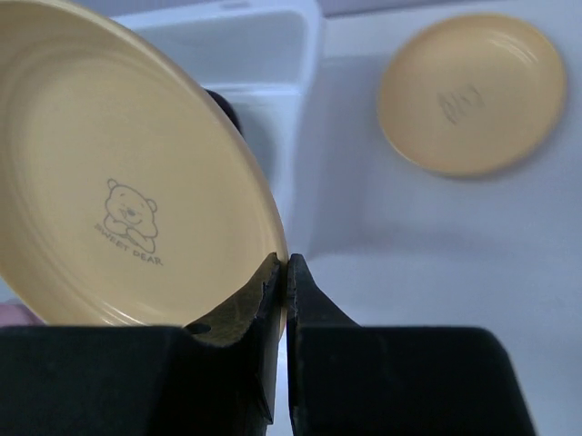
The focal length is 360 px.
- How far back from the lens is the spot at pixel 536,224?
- 39.0 cm or so.
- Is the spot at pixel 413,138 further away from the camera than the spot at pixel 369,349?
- yes
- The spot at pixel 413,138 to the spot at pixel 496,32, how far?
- About 16.1 cm apart.
